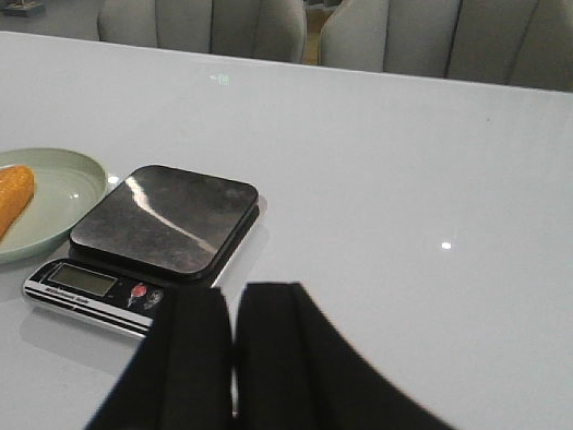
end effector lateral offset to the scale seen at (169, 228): 50 mm left
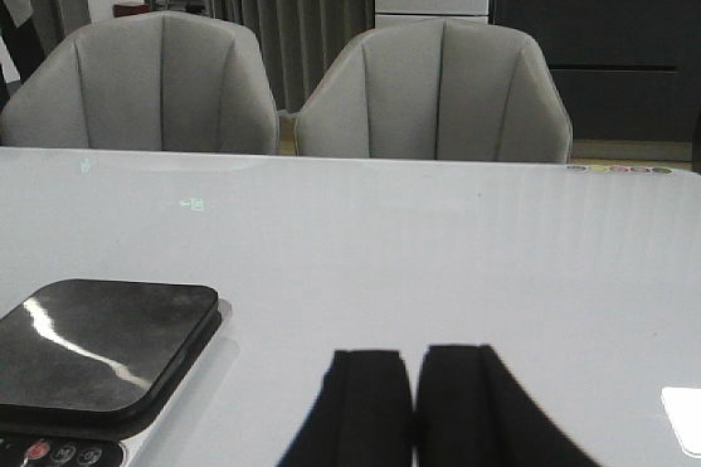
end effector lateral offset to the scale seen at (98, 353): 191 mm left
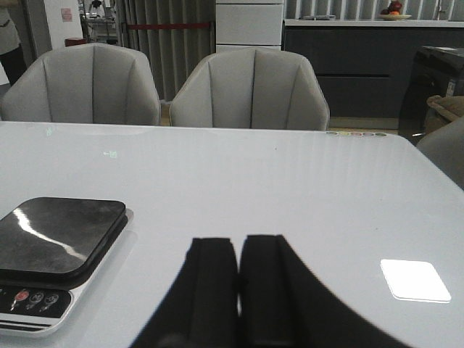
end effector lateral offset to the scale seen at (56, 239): 192 mm left
